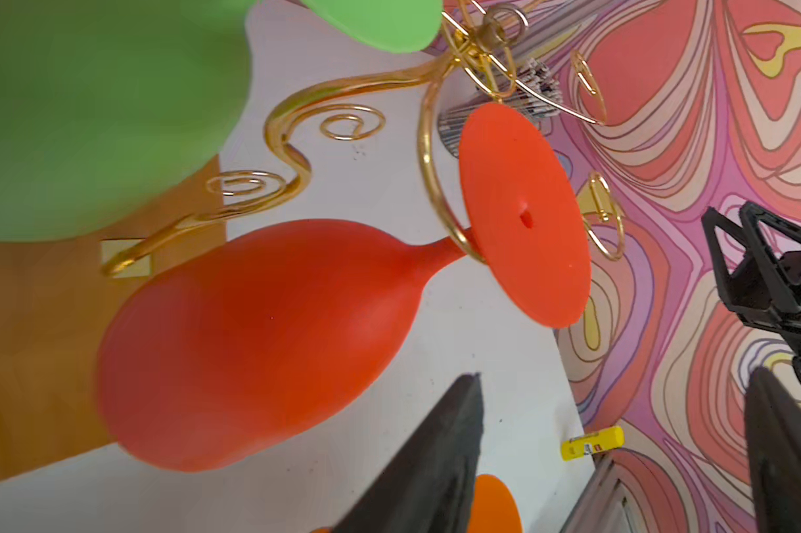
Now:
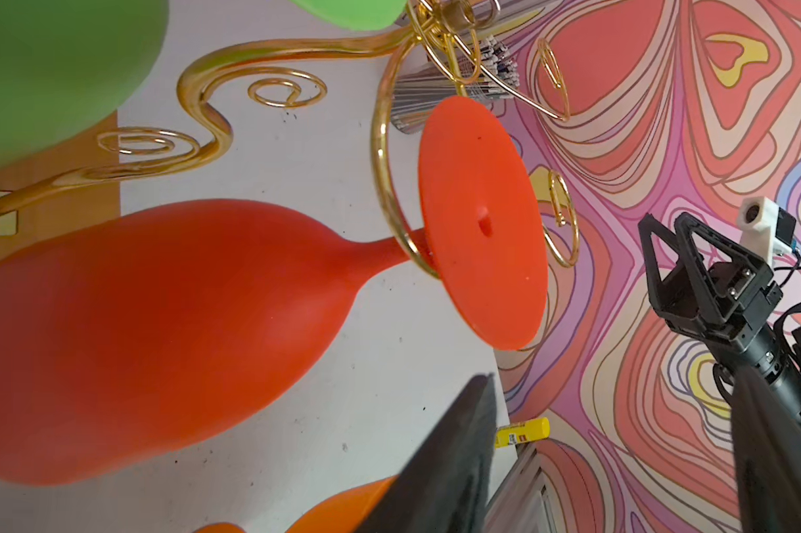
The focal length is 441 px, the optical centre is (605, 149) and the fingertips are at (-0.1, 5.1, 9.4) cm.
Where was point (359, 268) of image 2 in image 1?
[422, 268]
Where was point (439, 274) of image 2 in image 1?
[489, 264]
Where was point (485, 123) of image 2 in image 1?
[519, 126]
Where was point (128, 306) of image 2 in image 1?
[240, 309]
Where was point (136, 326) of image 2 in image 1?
[247, 326]
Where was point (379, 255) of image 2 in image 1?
[437, 254]
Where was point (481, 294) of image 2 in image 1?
[527, 282]
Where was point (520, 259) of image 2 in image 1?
[562, 248]
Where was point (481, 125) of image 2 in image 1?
[516, 128]
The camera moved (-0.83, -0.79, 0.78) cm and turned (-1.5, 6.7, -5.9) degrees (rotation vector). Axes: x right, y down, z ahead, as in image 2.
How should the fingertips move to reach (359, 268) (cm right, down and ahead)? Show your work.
Match in image 1: (422, 268)
Lens distortion: small
Corrected for the turn = (422, 268) rotated by (1.5, -6.7, 5.9) degrees = (348, 239)
Shift in y = 239 − 268 = -29 px
Pixels from centre = 239 − 149 = 90 px
Depth = (focal length × move down − pixels from centre × move ahead) ÷ shift = (441 × (-0.79) − 90 × 0.78) ÷ (-29) = (-348.39 − 70.2) ÷ (-29) = -418.59 ÷ (-29) = 14.4 cm
Right of the camera ≈ -8.1 cm
Down from the camera ≈ 3.6 cm
From the fingertips = (right, down, depth) − fingertips = (-8.1, 3.6, 14.4) − (-0.1, 5.1, 9.4) = (-8.0, -1.5, 5.0) cm
Between the fingers? no
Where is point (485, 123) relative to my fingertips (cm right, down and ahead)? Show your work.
Match in image 1: (519, 126)
Lens distortion: small
Corrected for the turn = (519, 126) rotated by (1.5, -6.7, 5.9) degrees = (467, 102)
Shift in y = 102 − 123 = -21 px
Pixels from centre = 102 − 149 = -47 px
Depth = (focal length × move down − pixels from centre × move ahead) ÷ shift = (441 × (-0.79) − (-47) × 0.78) ÷ (-21) = (-348.39 − (-36.66)) ÷ (-21) = -311.73 ÷ (-21) = 14.8 cm
Right of the camera = (x − centre x) × depth ÷ focal length = (485 − 605) × 14.8 ÷ 441 = -4.0 cm
Down from the camera = (y − centre y) × depth ÷ focal length = (123 − 149) × 14.8 ÷ 441 = -0.9 cm
From the fingertips = (right, down, depth) − fingertips = (-4.0, -0.9, 14.8) − (-0.1, 5.1, 9.4) = (-3.9, -6.0, 5.4) cm
Between the fingers? no
